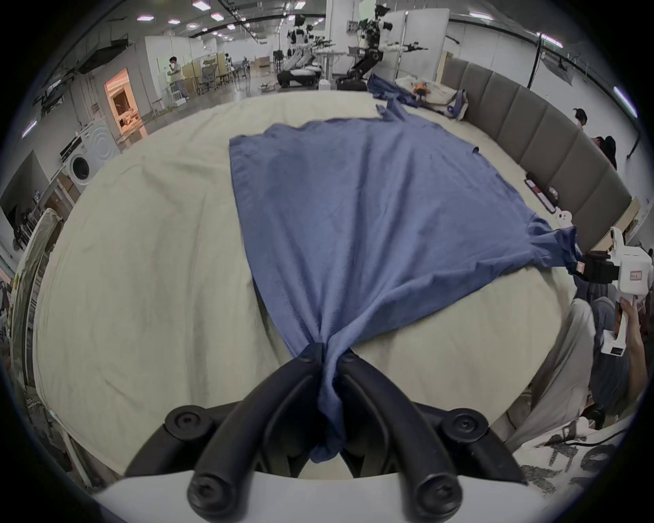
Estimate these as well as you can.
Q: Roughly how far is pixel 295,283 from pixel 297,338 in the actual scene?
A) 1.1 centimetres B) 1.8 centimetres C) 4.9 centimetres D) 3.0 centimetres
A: C
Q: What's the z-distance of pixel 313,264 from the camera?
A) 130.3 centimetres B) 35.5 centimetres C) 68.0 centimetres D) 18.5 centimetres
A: D
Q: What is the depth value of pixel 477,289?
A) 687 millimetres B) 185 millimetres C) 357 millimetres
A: B
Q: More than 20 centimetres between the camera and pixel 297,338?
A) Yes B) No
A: B
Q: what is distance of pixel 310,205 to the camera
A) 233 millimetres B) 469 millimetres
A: A
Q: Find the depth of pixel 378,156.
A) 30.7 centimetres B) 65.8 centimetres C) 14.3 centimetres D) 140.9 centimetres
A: A
